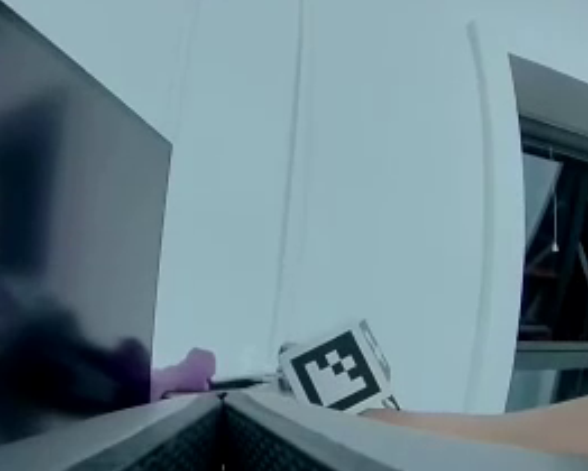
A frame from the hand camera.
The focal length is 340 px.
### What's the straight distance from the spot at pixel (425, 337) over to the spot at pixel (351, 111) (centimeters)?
61.2 cm

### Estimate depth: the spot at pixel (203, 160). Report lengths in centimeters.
83.4 cm

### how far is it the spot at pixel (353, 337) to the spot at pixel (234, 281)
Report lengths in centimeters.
58.9 cm

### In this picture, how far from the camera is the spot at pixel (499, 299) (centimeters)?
83.8 cm

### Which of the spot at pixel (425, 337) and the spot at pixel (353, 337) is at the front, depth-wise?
the spot at pixel (353, 337)

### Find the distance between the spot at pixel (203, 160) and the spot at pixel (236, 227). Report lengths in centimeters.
19.8 cm

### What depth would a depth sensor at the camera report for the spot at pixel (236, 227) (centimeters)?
82.6 cm

